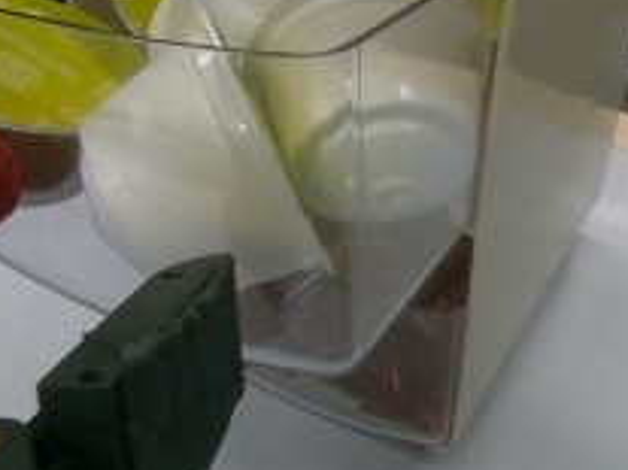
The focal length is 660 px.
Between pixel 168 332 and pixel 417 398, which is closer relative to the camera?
pixel 168 332

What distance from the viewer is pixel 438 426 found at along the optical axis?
19.0cm

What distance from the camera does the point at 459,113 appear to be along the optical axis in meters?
0.103

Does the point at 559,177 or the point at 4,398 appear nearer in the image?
the point at 559,177

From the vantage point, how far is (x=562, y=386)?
0.234 meters

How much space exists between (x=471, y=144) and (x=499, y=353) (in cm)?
10.9

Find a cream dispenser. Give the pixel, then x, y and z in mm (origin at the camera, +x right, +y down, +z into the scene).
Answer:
(550, 77), at (56, -37, 149)

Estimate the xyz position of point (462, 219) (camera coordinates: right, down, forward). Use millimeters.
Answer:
(33, -3, 142)

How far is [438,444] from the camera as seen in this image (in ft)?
0.645

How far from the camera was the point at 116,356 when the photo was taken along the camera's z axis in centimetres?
7.2

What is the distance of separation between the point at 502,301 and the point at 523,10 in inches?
3.90

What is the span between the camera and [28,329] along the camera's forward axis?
0.911 ft

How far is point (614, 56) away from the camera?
20.8cm

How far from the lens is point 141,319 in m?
0.079

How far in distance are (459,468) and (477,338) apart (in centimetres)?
6.3

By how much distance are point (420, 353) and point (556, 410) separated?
8.3cm

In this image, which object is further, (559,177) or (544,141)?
(559,177)

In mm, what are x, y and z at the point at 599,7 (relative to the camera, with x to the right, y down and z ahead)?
(76, -61, 167)
